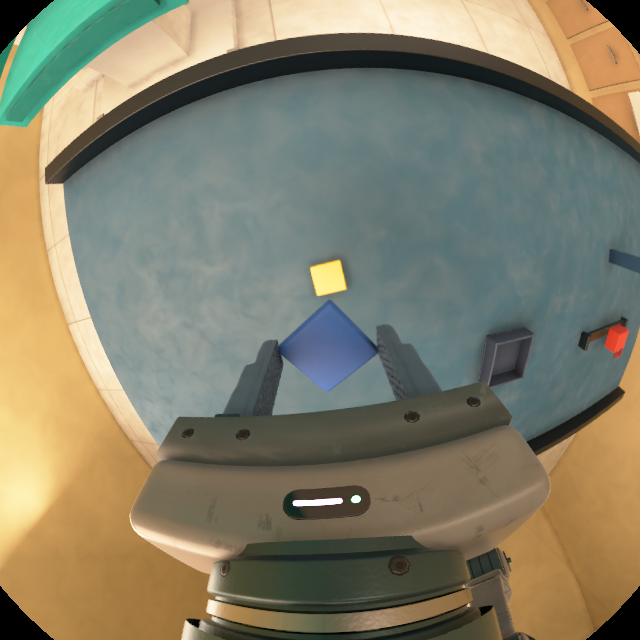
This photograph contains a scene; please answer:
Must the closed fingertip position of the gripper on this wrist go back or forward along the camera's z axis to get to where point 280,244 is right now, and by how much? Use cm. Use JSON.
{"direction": "forward", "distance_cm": 9.9}

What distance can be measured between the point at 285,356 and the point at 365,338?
0.166 ft

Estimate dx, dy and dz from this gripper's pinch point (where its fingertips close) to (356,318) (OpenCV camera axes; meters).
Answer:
(0.038, -0.019, 0.132)

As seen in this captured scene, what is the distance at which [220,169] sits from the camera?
0.228 meters

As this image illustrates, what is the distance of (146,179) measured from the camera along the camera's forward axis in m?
0.225

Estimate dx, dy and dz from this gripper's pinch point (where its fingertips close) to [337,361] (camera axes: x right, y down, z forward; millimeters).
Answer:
(6, 9, -7)

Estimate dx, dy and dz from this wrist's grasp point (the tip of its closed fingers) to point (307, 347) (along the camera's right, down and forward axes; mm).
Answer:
(-13, 0, -11)

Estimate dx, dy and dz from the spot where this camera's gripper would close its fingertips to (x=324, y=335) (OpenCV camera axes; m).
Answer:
(-0.003, -0.008, -0.014)

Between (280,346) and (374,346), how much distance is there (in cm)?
5.9

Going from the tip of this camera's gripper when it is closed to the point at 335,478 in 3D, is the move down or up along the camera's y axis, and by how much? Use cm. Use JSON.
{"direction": "down", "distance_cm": 2.0}

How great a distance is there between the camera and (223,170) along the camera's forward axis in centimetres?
22.9

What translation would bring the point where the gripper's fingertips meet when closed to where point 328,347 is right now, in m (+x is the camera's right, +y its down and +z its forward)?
(0.000, 0.000, -0.011)

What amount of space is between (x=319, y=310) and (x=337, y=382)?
0.051 meters

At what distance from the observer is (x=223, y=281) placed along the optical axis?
0.911ft

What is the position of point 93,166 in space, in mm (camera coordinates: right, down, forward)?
(-327, -222, 206)

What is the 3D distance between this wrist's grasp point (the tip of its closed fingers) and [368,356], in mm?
27

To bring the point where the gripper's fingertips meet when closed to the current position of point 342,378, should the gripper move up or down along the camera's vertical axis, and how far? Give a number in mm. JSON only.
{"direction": "down", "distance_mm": 21}

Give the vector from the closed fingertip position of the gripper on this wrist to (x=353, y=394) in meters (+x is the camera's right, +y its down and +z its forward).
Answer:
(0.041, 0.087, 0.175)

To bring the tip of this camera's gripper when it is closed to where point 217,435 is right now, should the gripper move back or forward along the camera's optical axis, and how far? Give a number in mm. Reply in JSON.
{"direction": "back", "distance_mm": 95}

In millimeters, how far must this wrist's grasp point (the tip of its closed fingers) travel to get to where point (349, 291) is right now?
132
